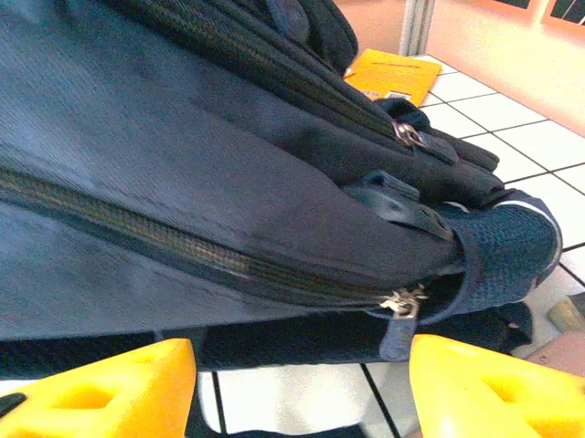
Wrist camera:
Q: The surface at (221, 411): more than 30 centimeters from the lens or not? Write 1 for yes and 0 for no.
A: 0
Q: Determine the distance from the surface at (86, 395) to the surface at (221, 411). Measure in cm.
A: 18.2 centimeters
Q: Would the surface at (427, 15) be more than 35 centimeters from the camera in this shot? Write 1 for yes and 0 for no.
A: 1
Q: What's the as-the-crow-flies distance from the surface at (505, 104) to the surface at (503, 375) (cm)?
A: 58.4 centimeters
Q: Depth reading at the surface at (503, 375) (cm)?
A: 7.0 centimeters
Q: Report the depth value at the surface at (508, 108). Measure in cm.
A: 52.8 centimeters
Q: What's the depth of the surface at (505, 104) in this frame (cm)?
A: 53.8 centimeters
